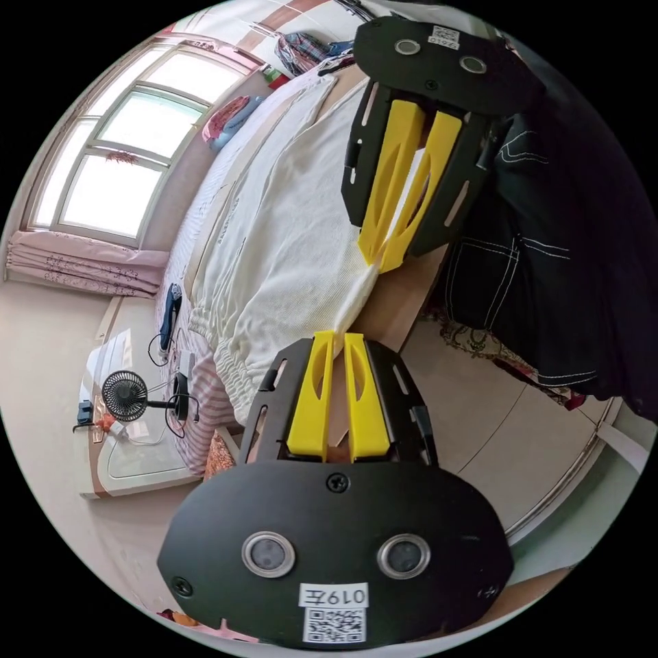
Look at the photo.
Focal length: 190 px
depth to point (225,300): 39.3 cm
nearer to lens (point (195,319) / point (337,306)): Point (337,306)
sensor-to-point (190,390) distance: 62.4 cm
